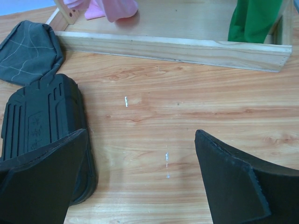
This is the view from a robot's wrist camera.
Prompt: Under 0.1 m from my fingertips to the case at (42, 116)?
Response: nope

